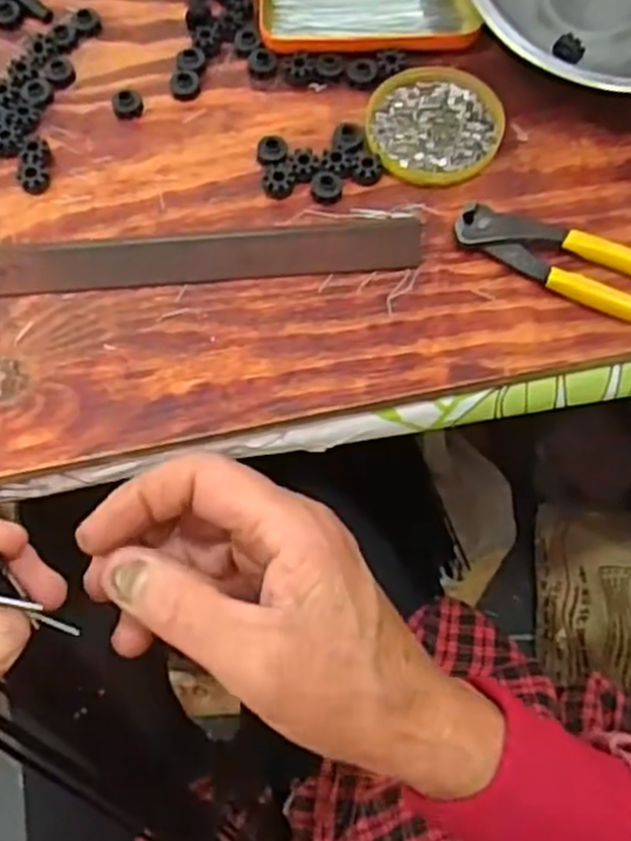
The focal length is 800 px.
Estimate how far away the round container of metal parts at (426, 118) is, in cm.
50.2
